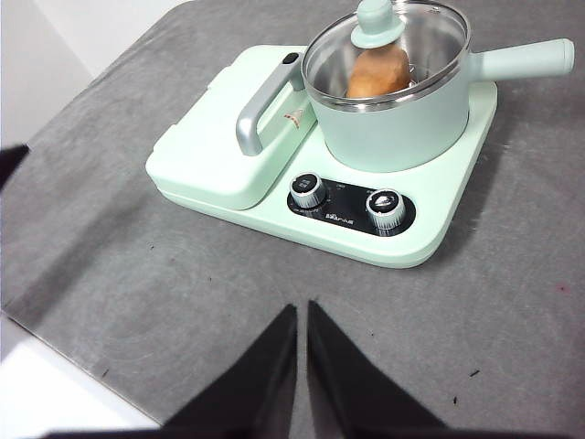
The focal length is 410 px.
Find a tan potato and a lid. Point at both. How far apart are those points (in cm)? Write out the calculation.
Tan potato: pixel (380, 72), depth: about 38.3 cm
Lid: pixel (433, 38), depth: about 39.7 cm
Difference in the image plane: about 6.5 cm
Depth difference = 39.7 - 38.3 = 1.4 cm
Distance = sqrt(difference in the image plane^2 + depth difference^2) = sqrt(6.5^2 + 1.4^2) = 6.6 cm
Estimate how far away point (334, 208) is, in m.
0.405
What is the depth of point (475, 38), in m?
0.591
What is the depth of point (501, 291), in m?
0.364
